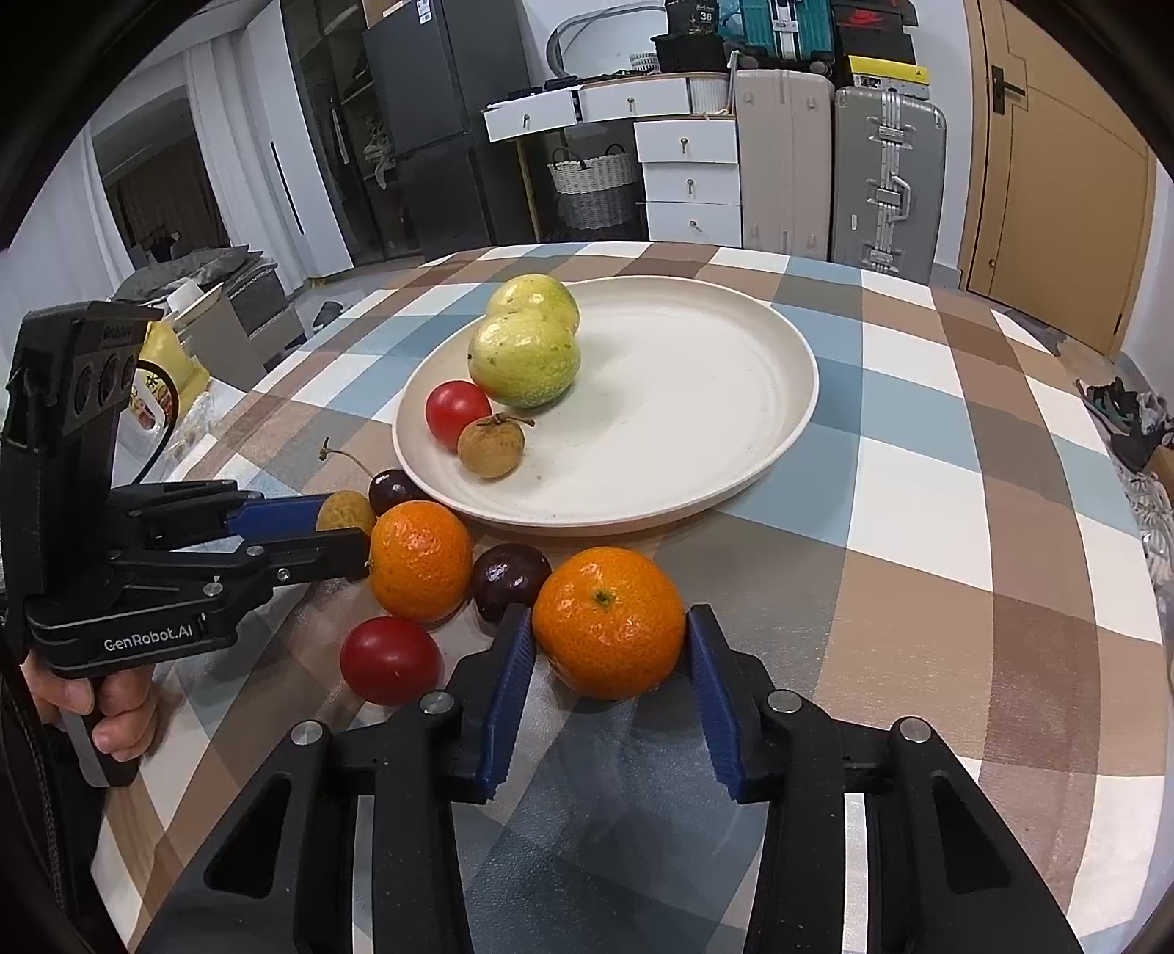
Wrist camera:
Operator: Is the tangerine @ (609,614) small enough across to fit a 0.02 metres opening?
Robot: no
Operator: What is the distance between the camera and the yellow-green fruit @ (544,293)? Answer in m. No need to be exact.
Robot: 0.26 metres
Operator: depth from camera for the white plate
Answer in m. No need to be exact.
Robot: 0.26 metres
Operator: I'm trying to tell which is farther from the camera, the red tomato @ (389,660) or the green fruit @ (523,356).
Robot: the green fruit
